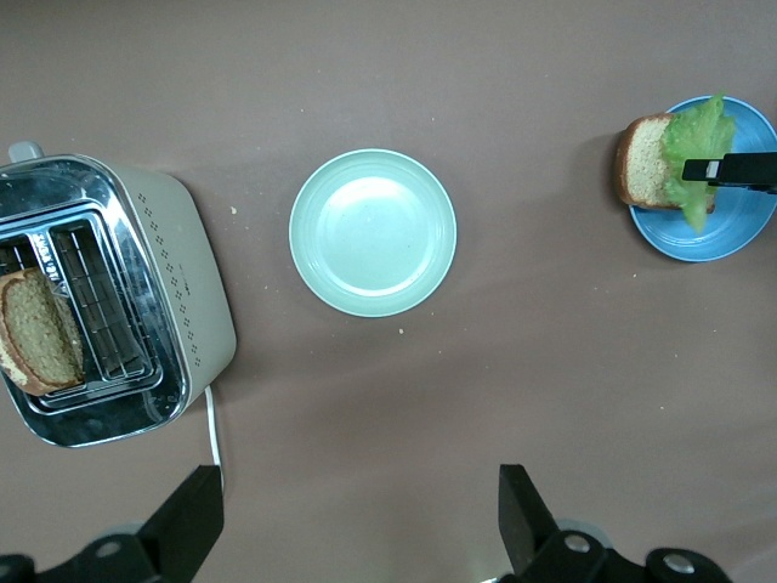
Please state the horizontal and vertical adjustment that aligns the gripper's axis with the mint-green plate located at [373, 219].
left: 1.4 centimeters and up: 12.0 centimeters
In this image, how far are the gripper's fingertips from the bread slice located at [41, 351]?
35.9 centimeters
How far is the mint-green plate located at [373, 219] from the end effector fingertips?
44.0 centimeters
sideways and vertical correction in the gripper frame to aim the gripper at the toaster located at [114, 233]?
left: 22.2 centimeters and up: 9.5 centimeters
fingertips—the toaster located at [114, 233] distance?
33.7 centimeters
